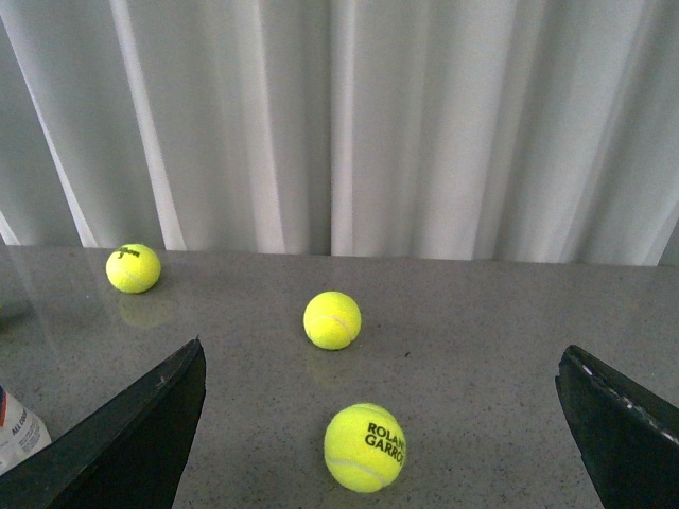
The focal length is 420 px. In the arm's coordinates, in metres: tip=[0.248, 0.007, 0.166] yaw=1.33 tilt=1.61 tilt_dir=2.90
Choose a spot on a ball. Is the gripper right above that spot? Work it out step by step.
Ball: at (364, 445)
Going straight down, the gripper lands: below the image
Gap right in the image ≈ 0.004 m
Gap up in the image ≈ 0.142 m
Image right, in the arm's axes = (cos(yaw), sin(yaw)) = (cos(1.33), sin(1.33)) = (0.238, 0.971)
Image up, in the arm's axes = (-sin(yaw), cos(yaw)) = (-0.971, 0.238)
Move = gap right × image right + gap up × image up = 0.004 × (0.238, 0.971) + 0.142 × (-0.971, 0.238) = (-0.137, 0.038) m
Goal = tip + move = (0.248, 0.007) + (-0.137, 0.038) = (0.111, 0.045) m
Distance to move = √((-0.137)² + 0.038²) = 0.142 m
Lined up (within 0.02 m)? 0.142 ≥ 0.02, so no
